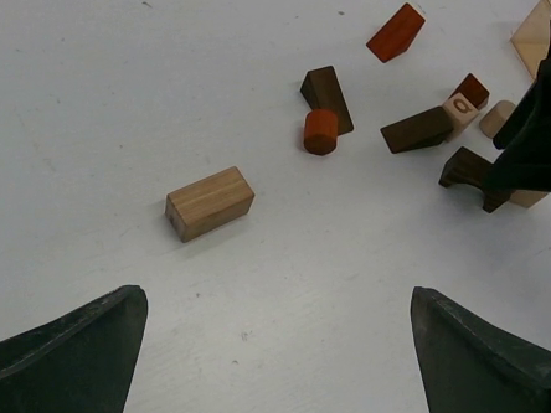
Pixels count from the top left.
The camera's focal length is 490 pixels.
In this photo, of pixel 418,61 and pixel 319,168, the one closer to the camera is pixel 319,168.
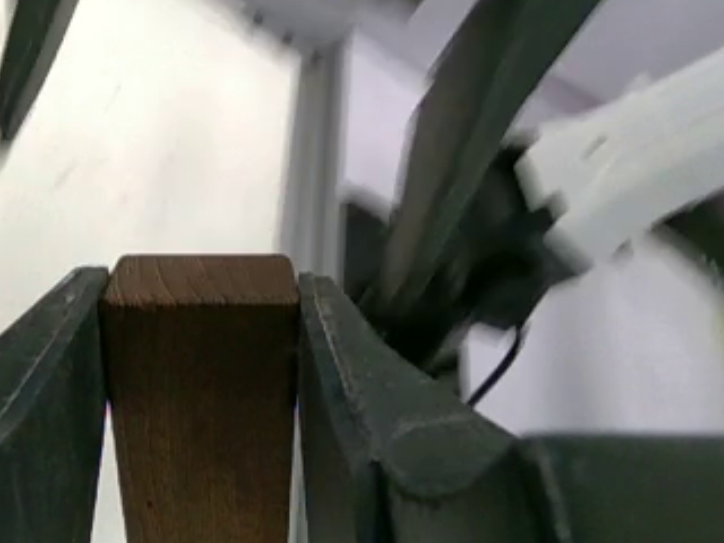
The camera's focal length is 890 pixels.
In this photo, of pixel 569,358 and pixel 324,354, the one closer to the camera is pixel 324,354.
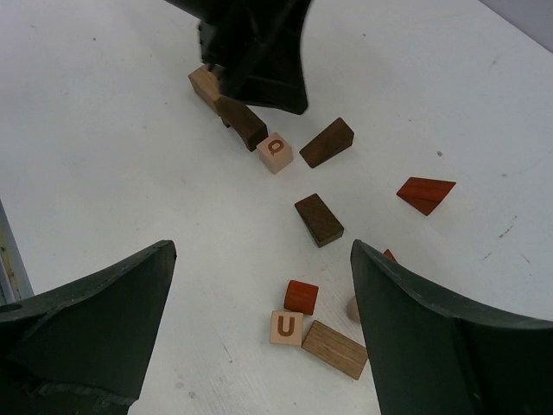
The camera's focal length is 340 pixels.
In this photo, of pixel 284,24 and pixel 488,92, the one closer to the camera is pixel 284,24.
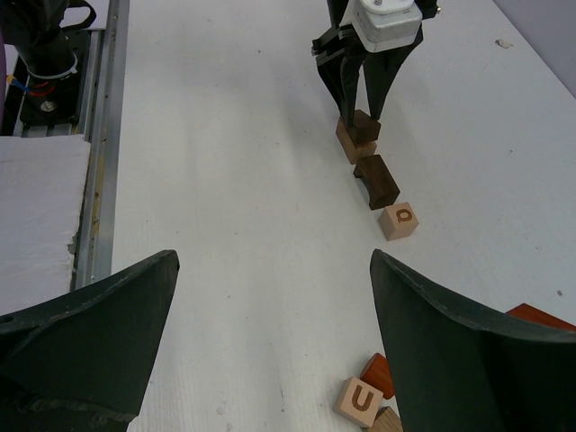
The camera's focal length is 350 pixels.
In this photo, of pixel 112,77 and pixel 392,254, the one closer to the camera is pixel 392,254.
